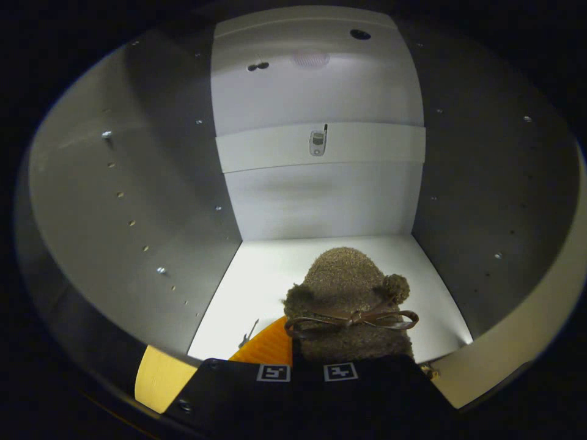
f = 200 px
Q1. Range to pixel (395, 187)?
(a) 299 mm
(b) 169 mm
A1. a

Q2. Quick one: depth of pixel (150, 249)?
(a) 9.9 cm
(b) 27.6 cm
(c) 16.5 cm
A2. c

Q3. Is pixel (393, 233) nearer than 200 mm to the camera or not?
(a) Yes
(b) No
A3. b

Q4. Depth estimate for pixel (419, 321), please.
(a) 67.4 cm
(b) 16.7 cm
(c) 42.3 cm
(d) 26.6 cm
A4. b

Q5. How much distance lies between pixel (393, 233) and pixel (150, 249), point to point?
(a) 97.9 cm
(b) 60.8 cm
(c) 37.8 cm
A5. c

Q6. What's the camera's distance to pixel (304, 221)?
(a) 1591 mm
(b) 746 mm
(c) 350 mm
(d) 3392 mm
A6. c

